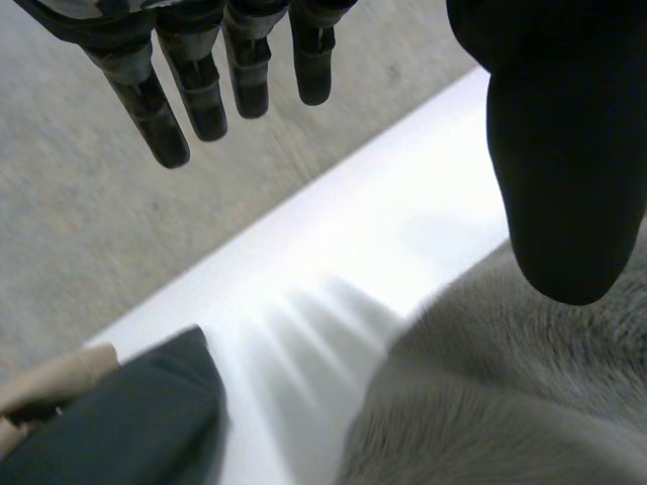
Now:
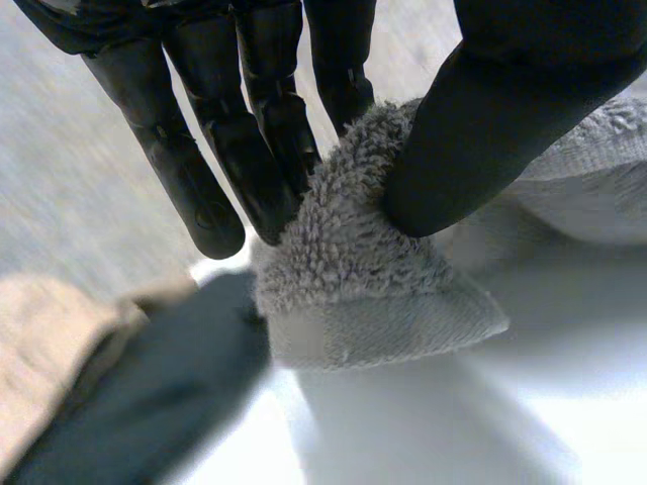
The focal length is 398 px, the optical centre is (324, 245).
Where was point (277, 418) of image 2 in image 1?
out of view
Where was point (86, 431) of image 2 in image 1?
out of view
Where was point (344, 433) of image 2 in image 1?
out of view
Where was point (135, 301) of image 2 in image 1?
[15, 408]
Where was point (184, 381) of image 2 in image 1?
out of view
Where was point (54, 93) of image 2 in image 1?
out of view
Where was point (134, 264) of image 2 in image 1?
[53, 310]
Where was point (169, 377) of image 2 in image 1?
out of view
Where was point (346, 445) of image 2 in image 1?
out of view
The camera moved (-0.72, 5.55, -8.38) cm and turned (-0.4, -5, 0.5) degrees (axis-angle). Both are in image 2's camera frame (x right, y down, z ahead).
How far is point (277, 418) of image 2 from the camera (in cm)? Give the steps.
Match in image 1: out of view, so can't triangulate
Estimated depth ≈ 22.4 cm
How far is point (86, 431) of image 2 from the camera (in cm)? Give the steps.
Match in image 1: out of view, so can't triangulate
Estimated depth ≈ 20.7 cm
